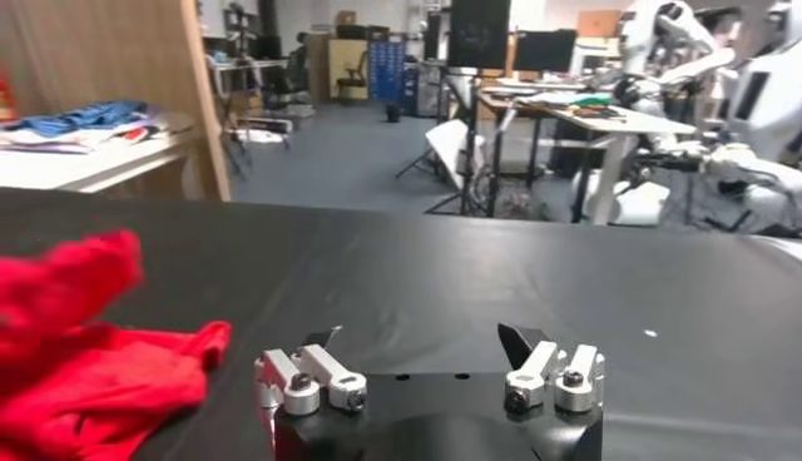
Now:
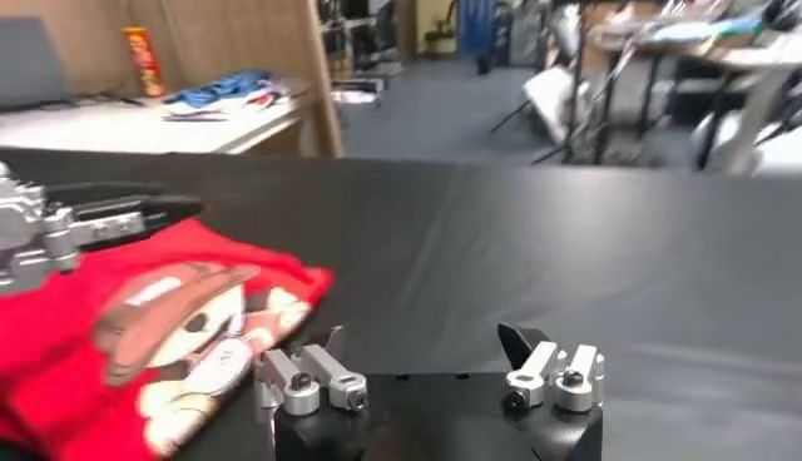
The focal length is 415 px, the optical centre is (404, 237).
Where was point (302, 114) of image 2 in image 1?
[184, 151]
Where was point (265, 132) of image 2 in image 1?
[134, 168]
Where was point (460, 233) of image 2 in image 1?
[317, 283]
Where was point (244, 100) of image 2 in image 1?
[110, 133]
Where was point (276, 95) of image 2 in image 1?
[151, 130]
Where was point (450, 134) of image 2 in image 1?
[357, 177]
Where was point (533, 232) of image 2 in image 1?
[393, 281]
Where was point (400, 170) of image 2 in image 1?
[269, 215]
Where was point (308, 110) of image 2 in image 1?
[192, 148]
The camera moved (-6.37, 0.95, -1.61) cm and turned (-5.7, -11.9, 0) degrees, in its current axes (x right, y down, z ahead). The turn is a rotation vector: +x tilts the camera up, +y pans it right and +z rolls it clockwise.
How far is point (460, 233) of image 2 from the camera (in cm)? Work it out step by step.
Same point in image 1: (317, 283)
Lens distortion: small
Without the rotation = (317, 283) rotated by (5.7, 11.9, 0) degrees = (405, 241)
Shift in x = 405 - 460 = -55 px
Pixels from centre = 405 - 404 = 1 px
Depth = (focal length · move right - pixels from centre · move ahead) / shift = (415 · (-6.37) - 1 · (-1.61)) / (-55) = (-2643.55 - (-1.61)) / (-55) = -2641.94 / (-55) = 48.0 cm
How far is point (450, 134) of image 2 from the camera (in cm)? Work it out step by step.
Same point in image 1: (357, 177)
Lens distortion: small
Without the rotation = (357, 177) rotated by (5.7, 11.9, 0) degrees = (444, 134)
Shift in x = 444 - 450 = -6 px, too small to triangulate
Depth ≈ 353.2 cm
